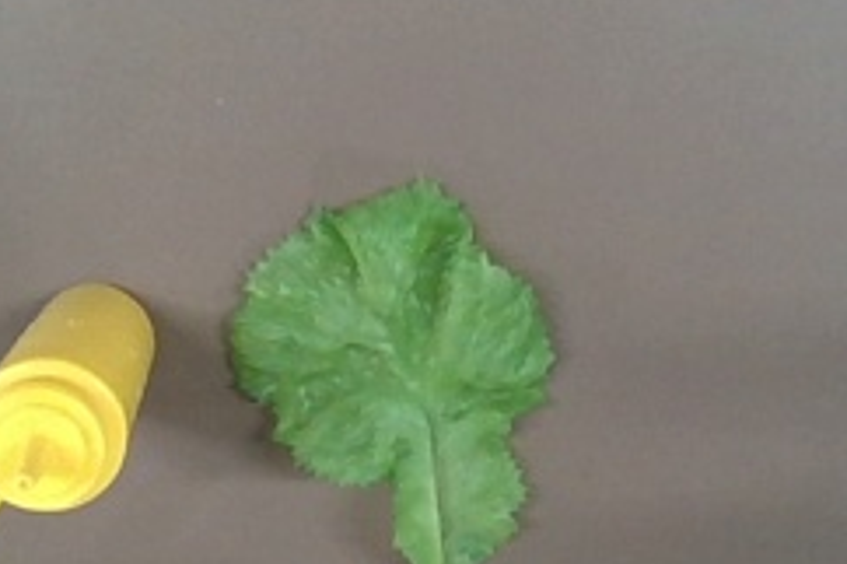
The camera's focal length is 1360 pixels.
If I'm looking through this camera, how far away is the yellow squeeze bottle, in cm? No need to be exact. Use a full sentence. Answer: The camera sees the yellow squeeze bottle at a depth of 40 centimeters.
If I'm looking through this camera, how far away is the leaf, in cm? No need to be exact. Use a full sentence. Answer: The camera sees the leaf at a depth of 51 centimeters.
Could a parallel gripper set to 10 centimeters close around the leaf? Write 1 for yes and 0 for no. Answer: 0
